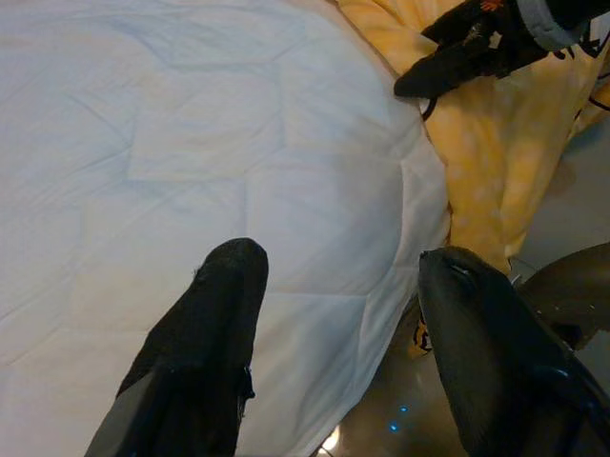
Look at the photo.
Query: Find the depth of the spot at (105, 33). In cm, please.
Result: Roughly 35.1 cm from the viewpoint.
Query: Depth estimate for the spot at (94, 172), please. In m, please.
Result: 0.287 m or so.
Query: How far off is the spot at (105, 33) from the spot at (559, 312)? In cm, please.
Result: 56.4 cm or so.
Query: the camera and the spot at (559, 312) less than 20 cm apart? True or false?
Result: false
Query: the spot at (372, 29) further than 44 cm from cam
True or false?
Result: false
